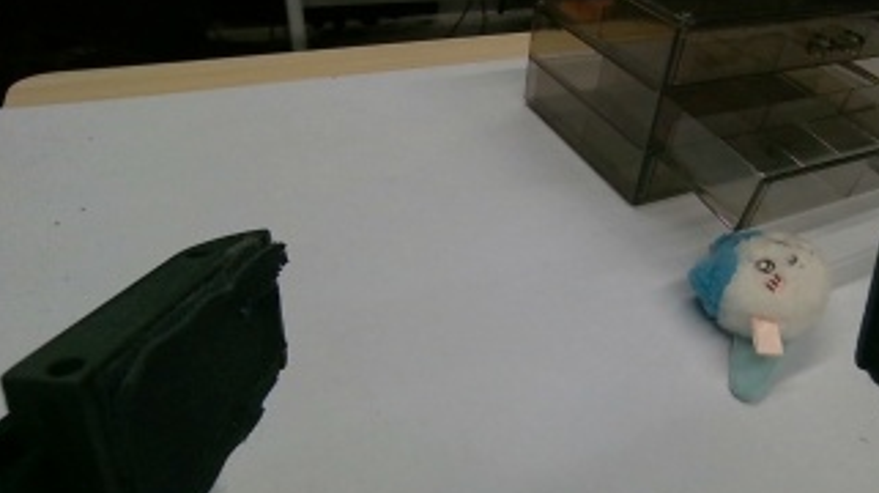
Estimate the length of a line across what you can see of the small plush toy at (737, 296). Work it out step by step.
True span ≈ 5.1 cm
Endpoints: (693, 266), (795, 336)
Apparent span = √((795 - 693)² + (336 - 266)²) = 124 px
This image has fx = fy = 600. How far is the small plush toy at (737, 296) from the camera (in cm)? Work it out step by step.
Depth = focal length × true span / apparent span = 600 × 5.1 / 124 = 24.7 cm
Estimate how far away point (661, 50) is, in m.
0.288
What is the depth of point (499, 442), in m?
0.215
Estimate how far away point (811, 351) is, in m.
0.266
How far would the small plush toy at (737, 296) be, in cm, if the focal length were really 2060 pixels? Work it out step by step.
Depth = focal length × true span / apparent span = 2060 × 5.1 / 124 = 84.7 cm
